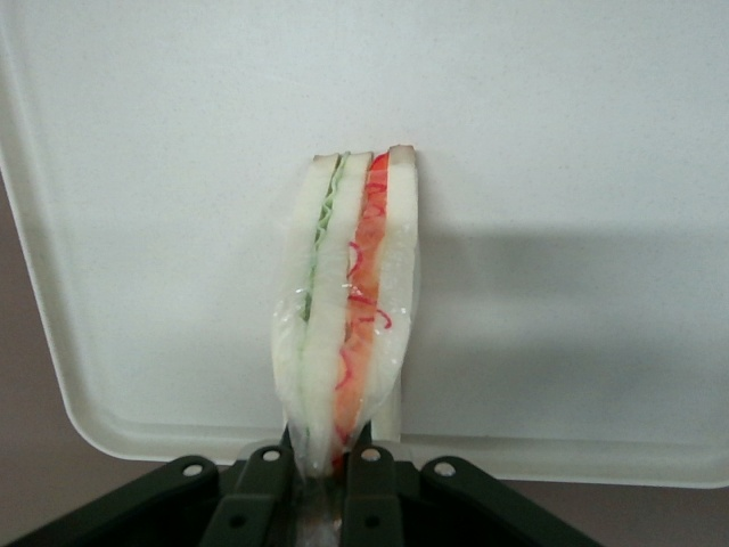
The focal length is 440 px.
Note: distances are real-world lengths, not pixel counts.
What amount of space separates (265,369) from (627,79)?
0.720ft

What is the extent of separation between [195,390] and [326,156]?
0.153 m

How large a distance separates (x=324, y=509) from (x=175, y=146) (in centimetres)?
17.7

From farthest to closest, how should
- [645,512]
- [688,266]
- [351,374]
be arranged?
1. [645,512]
2. [688,266]
3. [351,374]

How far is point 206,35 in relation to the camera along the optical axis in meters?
0.196

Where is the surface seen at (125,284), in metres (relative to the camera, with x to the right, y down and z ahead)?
(-0.131, 0.003, 0.239)

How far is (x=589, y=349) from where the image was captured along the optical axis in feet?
0.713

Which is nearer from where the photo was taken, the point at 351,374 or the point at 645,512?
the point at 351,374

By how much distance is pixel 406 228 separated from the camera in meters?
0.168

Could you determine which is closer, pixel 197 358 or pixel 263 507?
pixel 263 507

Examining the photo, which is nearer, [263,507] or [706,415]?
[263,507]

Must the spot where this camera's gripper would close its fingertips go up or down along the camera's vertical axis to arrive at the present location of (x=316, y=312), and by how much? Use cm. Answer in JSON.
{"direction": "up", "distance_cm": 4.1}

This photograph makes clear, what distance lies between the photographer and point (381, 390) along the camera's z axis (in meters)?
0.137

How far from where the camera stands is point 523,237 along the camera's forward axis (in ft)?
0.674

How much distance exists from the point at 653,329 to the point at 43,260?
0.317 m

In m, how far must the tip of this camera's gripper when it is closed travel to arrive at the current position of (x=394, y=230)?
0.074

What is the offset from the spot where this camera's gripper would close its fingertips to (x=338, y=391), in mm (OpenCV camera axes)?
(3, -18, -29)

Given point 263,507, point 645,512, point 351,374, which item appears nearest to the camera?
point 263,507

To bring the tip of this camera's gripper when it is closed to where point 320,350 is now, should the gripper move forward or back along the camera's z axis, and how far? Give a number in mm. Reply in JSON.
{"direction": "back", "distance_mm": 23}

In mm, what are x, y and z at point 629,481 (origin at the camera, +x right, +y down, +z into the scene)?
(136, 105, 229)

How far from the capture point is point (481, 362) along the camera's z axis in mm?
226

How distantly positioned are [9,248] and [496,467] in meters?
0.292

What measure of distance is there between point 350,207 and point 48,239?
0.174m

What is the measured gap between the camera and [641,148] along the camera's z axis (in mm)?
188

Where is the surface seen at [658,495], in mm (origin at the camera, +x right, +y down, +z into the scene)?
(157, 116, 237)

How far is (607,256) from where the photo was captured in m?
0.203

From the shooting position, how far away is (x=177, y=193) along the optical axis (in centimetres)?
22.0
